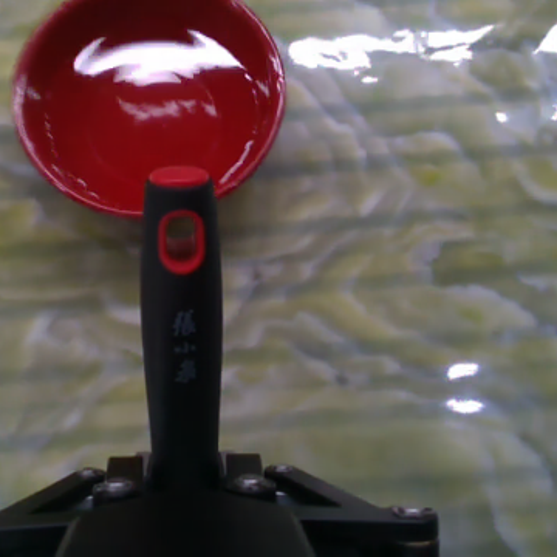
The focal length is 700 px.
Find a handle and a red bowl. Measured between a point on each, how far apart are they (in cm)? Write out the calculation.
Handle: pixel (181, 246), depth ≈ 14.0 cm
Red bowl: pixel (150, 82), depth ≈ 46.2 cm
Gap across the image ≈ 12.3 cm
Depth gap = 46.2 - 14.0 = 32.2 cm
Distance = √(gap across the image² + depth gap²) = √(12.3² + 32.2²) = 34.5 cm
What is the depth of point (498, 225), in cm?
44.7
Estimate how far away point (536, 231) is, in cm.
44.6
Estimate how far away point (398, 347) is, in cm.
42.9
